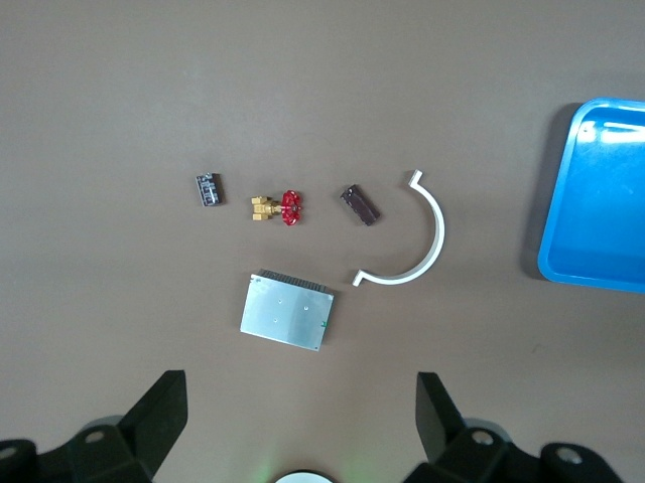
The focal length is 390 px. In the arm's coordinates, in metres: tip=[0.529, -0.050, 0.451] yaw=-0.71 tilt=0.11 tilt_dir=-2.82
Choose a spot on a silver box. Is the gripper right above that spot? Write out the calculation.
Silver box: pixel (287, 309)
Where the gripper would land: (335, 232)
Error right in the picture: about -0.075 m
Error up in the picture: about -0.114 m
Picture right, in the arm's axes = (cos(yaw), sin(yaw)) = (cos(-0.71), sin(-0.71)) = (0.758, -0.652)
Picture up, in the arm's axes = (-sin(yaw), cos(yaw)) = (0.652, 0.758)
Move = error right * picture right + error up * picture up = -0.075 * (0.758, -0.652) + (-0.114) * (0.652, 0.758) = (-0.131, -0.038) m
Goal = tip + move = (0.529, -0.050) + (-0.131, -0.038) = (0.398, -0.088) m
Length of the move = sqrt((-0.131)^2 + (-0.038)^2) = 0.136 m
Lined up (within 0.02 m)? 0.136 >= 0.02, so no
